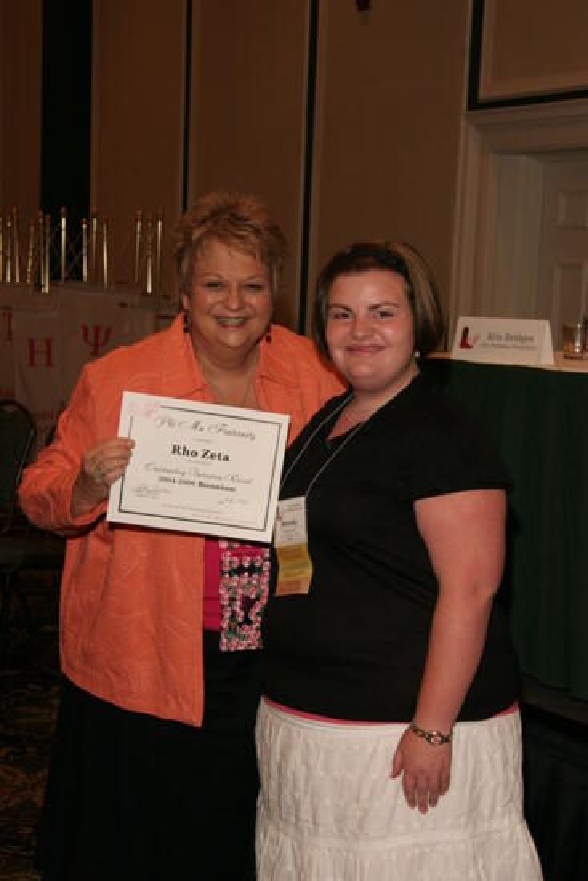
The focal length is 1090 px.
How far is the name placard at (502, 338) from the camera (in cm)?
303.7
